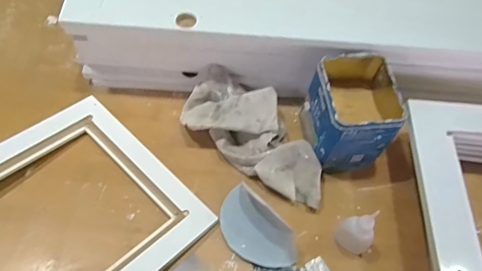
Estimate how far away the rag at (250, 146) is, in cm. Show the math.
Opposite edges: (182, 109), (321, 190)
Actual size ~ 21.5 cm
Size in pixels = sqrt((321 - 182)**2 + (190 - 109)**2) = 161 px
Focal length ~ 400 px
Distance from the camera = focal length * actual size / size in pixels = 400 * 21.5 / 161 = 53.4 cm
